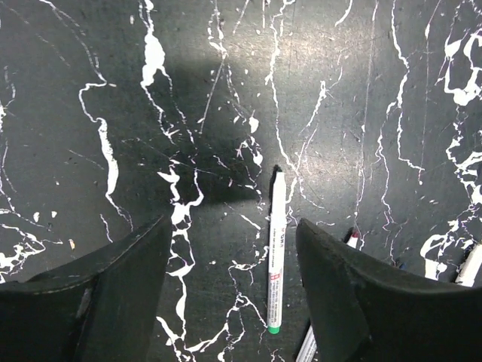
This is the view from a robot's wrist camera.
Operator: How far must the jaws travel forward to reach the level of the white pen seen at x=279, y=204? (in metres) A rough figure will do.
Robot: About 0.03 m.
Operator: Is the white pen seen at x=279, y=204 positioned to the left or right of the gripper in this frame?
Robot: Right.
